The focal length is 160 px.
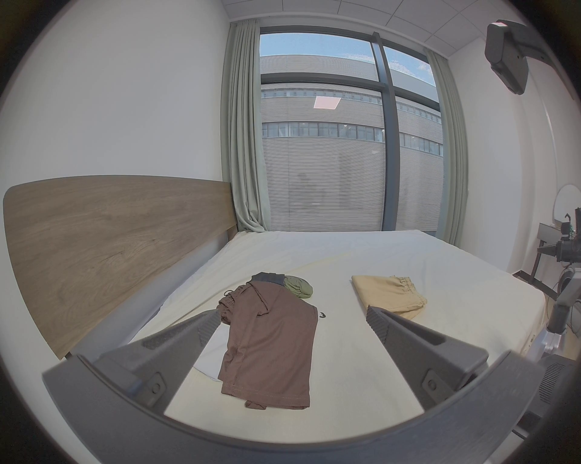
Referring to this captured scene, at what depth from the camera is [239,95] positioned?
3.509 ft

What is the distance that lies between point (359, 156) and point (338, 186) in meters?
0.40

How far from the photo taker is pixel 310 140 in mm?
1414

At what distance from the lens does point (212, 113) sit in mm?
1006

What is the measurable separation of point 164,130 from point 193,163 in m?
0.29

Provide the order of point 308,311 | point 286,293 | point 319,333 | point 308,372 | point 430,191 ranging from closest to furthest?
point 308,372
point 319,333
point 308,311
point 286,293
point 430,191

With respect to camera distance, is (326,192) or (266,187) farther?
(326,192)

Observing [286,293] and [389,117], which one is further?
[389,117]

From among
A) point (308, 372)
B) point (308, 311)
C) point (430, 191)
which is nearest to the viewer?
point (308, 372)

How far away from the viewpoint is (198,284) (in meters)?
0.61

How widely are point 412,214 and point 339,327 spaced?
171.0cm

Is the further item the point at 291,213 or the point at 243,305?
the point at 291,213

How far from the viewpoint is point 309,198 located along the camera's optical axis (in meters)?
1.56

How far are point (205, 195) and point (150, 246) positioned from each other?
20.32 inches

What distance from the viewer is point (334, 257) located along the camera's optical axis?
88.9cm

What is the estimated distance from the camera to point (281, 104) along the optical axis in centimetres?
130.3

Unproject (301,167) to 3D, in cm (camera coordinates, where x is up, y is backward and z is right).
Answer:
(64.1, -148.2, 10.8)

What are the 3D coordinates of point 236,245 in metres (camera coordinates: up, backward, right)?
(-0.089, -1.094, -0.386)

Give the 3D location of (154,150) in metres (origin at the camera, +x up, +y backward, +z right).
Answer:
(0.368, -0.512, -0.606)

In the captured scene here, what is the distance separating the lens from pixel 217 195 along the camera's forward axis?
3.496 feet

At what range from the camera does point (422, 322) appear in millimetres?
376

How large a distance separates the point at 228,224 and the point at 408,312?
126.4cm

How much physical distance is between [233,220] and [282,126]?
1.03 metres
